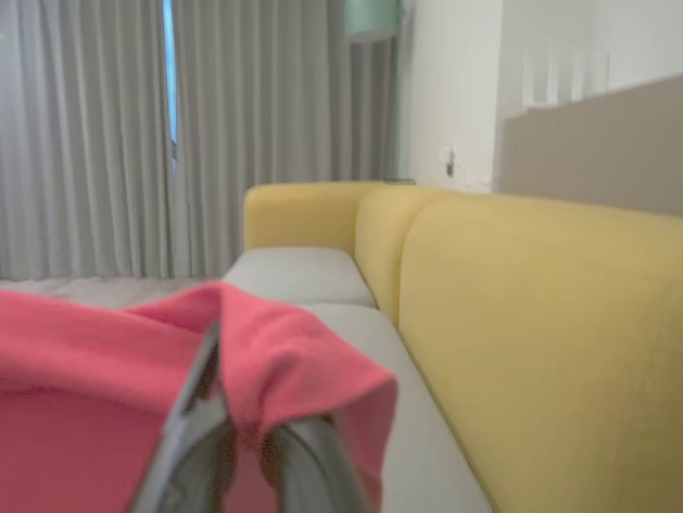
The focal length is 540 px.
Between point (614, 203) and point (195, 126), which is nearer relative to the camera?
point (614, 203)

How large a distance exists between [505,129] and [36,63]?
127.30 inches

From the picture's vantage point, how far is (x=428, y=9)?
2772 mm

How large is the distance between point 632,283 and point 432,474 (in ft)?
1.149

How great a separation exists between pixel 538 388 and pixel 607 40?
4.560ft

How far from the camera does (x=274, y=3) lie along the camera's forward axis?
353.0 cm

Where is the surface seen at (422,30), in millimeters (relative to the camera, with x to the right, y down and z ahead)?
(395, -1132, 2867)

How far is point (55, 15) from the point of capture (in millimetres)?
3428

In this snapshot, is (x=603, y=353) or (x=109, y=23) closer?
(x=603, y=353)

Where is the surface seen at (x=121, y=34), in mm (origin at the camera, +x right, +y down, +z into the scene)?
(-1475, -1503, 3479)

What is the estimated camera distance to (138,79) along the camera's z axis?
3525mm

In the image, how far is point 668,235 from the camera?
2.039 ft

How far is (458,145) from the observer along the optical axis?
86.96 inches

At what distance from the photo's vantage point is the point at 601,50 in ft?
5.646

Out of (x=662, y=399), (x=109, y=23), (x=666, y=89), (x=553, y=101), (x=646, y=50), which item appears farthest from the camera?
(x=109, y=23)

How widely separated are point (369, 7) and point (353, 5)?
9.7 centimetres

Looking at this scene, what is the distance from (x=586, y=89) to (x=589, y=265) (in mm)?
1233

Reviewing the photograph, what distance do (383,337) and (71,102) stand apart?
3.216m

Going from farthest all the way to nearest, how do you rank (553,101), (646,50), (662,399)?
(553,101) → (646,50) → (662,399)

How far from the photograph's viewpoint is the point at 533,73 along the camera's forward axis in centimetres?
169.4

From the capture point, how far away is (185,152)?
3.611 metres

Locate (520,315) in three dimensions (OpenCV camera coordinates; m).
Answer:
(0.223, 0.076, 0.723)

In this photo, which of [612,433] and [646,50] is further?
[646,50]
